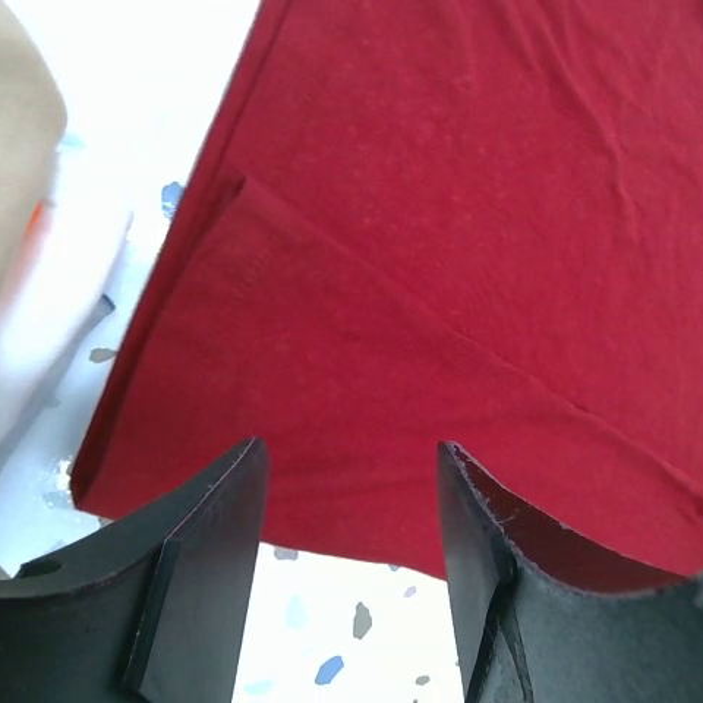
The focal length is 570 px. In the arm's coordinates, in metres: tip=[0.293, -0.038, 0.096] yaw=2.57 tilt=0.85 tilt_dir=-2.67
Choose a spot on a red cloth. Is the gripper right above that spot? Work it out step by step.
Red cloth: at (523, 230)
Going straight down, the gripper lands at: (246, 393)
Offset right in the image ≈ 0.144 m
Offset up in the image ≈ 0.069 m
Image right, in the arm's axes = (cos(yaw), sin(yaw)) = (cos(2.57), sin(2.57)) = (-0.841, 0.541)
Image up, in the arm's axes = (-sin(yaw), cos(yaw)) = (-0.541, -0.841)
Move = offset right · image right + offset up · image up = 0.144 · (-0.841, 0.541) + 0.069 · (-0.541, -0.841) = (-0.158, 0.020) m
Target = tip + move = (0.293, -0.038) + (-0.158, 0.020) = (0.135, -0.018) m
Distance to move = √((-0.158)² + 0.020²) = 0.159 m
Lined up (within 0.02 m)? 0.159 ≥ 0.02, so no
